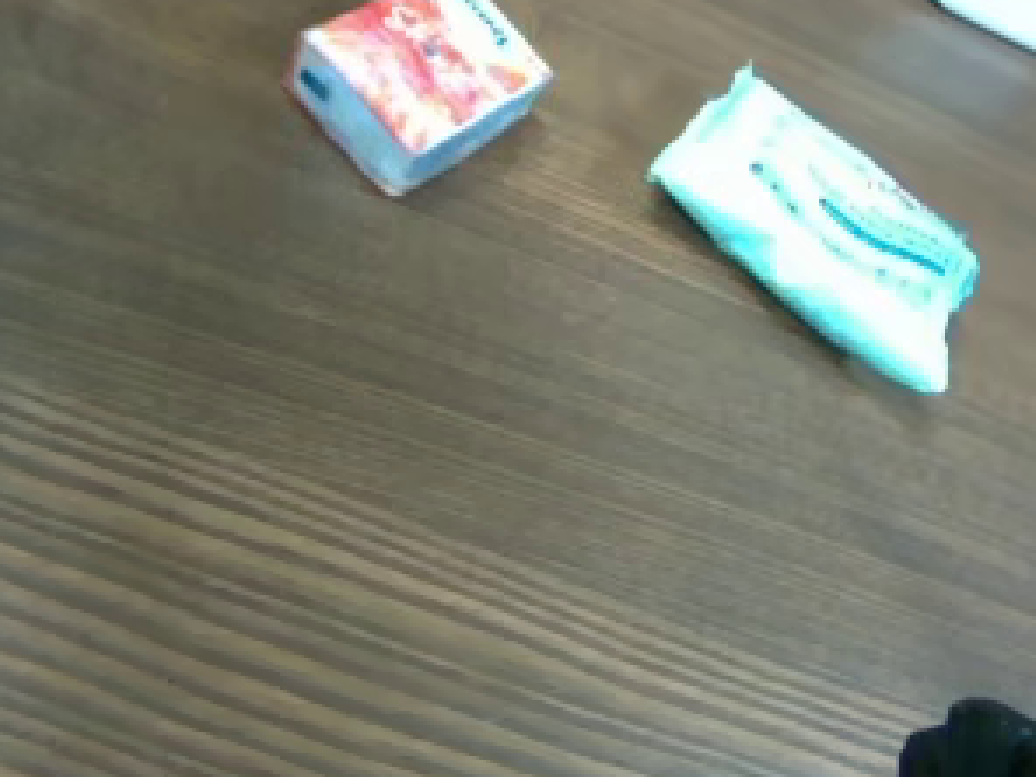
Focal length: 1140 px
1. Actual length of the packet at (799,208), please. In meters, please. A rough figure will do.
0.11 m
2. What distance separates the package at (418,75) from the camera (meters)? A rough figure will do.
0.35 m
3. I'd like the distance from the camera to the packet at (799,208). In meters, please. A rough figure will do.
0.39 m
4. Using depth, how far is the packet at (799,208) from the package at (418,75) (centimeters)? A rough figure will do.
14 cm
